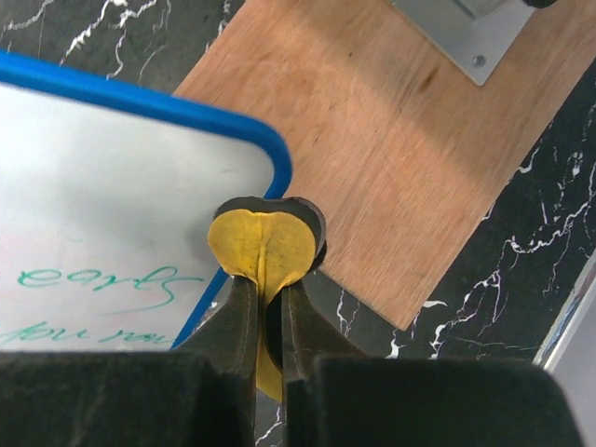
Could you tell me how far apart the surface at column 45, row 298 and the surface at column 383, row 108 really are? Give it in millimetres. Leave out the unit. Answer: 228
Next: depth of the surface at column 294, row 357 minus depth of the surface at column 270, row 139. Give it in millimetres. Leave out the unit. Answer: -41
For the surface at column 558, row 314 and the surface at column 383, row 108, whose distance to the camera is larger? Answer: surface at column 558, row 314
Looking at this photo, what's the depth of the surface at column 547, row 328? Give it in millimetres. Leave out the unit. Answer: 338
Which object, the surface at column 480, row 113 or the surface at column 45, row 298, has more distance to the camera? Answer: surface at column 480, row 113
